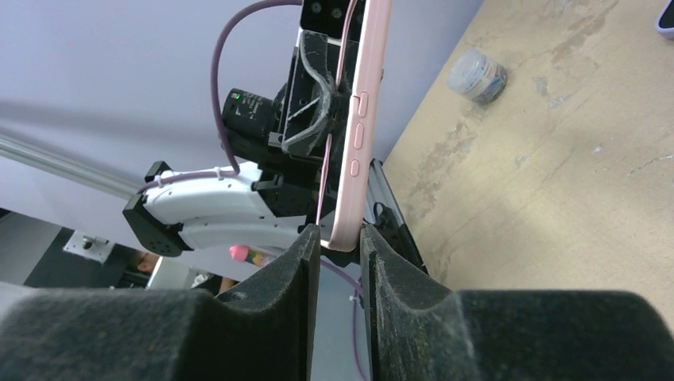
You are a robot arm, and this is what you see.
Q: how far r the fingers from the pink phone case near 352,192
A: approx. 0.018 metres
